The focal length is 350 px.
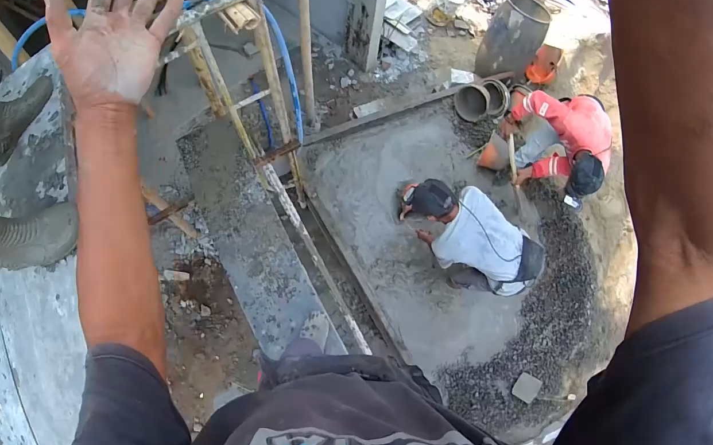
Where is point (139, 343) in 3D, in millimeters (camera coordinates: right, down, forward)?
(-198, 119, 271)

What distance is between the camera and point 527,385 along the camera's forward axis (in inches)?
76.18

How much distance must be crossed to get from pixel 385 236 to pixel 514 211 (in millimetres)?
912

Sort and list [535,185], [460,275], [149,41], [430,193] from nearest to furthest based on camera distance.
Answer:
[149,41]
[430,193]
[460,275]
[535,185]

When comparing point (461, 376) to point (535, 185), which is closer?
point (461, 376)

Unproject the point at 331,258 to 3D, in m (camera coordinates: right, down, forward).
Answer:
(-0.161, 0.236, 2.310)

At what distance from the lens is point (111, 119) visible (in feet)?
0.801

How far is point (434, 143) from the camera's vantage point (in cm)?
245.5

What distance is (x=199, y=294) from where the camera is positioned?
2241 millimetres

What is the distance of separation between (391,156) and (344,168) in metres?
0.364

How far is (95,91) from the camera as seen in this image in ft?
0.728

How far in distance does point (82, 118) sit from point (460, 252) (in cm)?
154.0

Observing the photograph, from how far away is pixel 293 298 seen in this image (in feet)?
4.582

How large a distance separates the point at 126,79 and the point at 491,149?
2289mm

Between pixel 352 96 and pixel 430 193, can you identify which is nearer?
pixel 430 193

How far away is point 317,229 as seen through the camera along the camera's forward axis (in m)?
2.361

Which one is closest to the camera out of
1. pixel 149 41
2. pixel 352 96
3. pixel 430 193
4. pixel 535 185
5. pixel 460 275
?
pixel 149 41

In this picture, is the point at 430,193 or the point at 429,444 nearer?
the point at 429,444

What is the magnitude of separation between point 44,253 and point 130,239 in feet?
1.442

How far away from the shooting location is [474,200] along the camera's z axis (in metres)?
1.580

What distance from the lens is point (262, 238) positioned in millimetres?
1457

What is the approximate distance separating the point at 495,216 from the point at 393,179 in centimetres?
93.7

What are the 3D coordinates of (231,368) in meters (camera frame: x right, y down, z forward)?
(-0.810, 1.005, 2.137)
